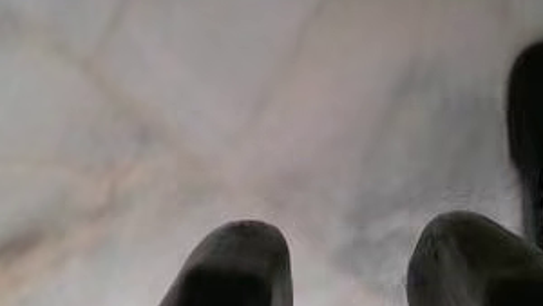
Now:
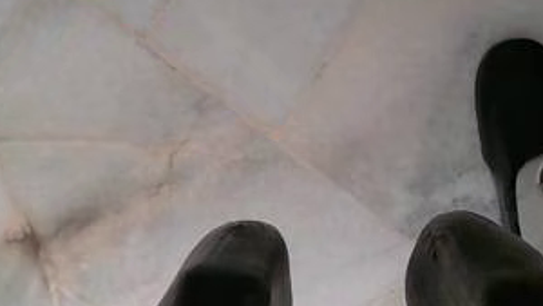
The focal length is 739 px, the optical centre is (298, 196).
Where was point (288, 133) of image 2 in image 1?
[229, 163]
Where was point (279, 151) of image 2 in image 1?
[219, 181]
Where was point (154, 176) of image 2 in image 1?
[96, 202]
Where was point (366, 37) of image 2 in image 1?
[306, 72]
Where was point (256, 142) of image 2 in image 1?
[197, 171]
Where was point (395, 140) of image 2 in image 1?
[333, 173]
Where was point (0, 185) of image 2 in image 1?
out of view
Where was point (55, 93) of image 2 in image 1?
out of view
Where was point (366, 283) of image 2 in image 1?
out of view
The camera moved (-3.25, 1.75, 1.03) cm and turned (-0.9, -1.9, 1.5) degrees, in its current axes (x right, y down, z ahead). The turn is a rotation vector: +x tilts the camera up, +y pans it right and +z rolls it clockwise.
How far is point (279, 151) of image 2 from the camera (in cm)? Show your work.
In image 1: (219, 181)
Lens distortion: small
Corrected for the turn = (219, 181) rotated by (0.9, 1.9, -1.5) degrees = (243, 171)
Disparity in x = 243 - 279 = -36 px
Pixels from centre = 243 - 298 = -55 px
Depth = (focal length · move right - pixels from centre · move ahead) / disparity = (739 · (-3.25) - (-55) · 1.03) / (-36) = (-2401.75 - (-56.65)) / (-36) = -2345.1 / (-36) = 65.1 cm
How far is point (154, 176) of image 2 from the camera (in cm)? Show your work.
In image 1: (96, 202)
Lens distortion: small
Corrected for the turn = (96, 202) rotated by (0.9, 1.9, -1.5) degrees = (122, 195)
Disparity in x = 122 - 154 = -32 px
Pixels from centre = 122 - 298 = -176 px
Depth = (focal length · move right - pixels from centre · move ahead) / disparity = (739 · (-3.25) - (-176) · 1.03) / (-32) = (-2401.75 - (-181.28)) / (-32) = -2220.47 / (-32) = 69.4 cm
